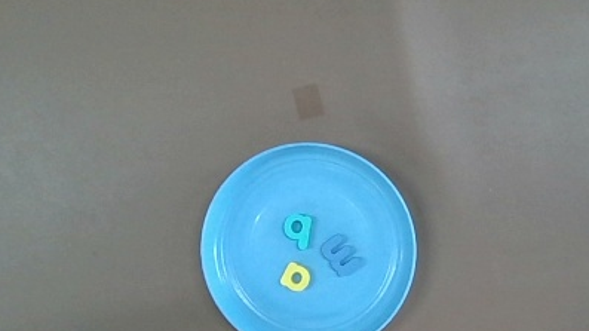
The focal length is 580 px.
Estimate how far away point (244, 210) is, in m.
0.536
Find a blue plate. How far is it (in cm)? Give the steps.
Pixel: (318, 293)
Edge pixels: (201, 263), (415, 236)
Span in the image = √((415 − 201)² + (263 − 236)²) = 216 px
True span ≈ 19.8 cm
Distance from the camera = focal length × true span ÷ span in the image = 580 × 19.8 ÷ 216 = 53.2 cm
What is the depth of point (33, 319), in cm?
56.1
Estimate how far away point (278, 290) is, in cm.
54.9
